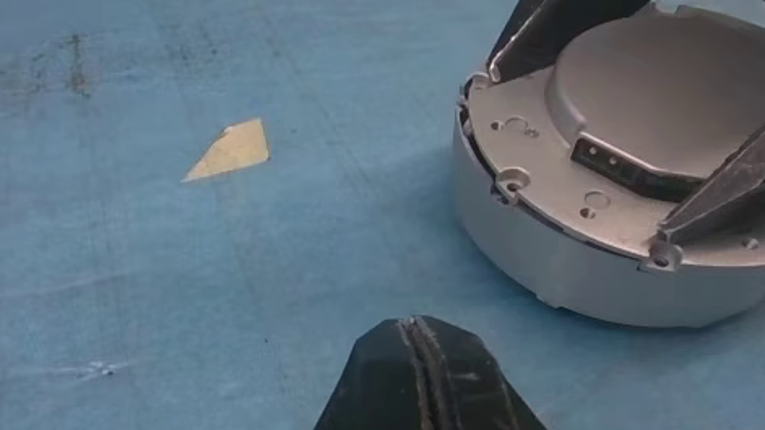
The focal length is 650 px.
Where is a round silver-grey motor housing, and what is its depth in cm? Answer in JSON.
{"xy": [580, 151], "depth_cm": 14.7}
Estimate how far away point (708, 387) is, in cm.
14.4
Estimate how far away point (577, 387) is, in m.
0.147
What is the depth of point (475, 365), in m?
0.077
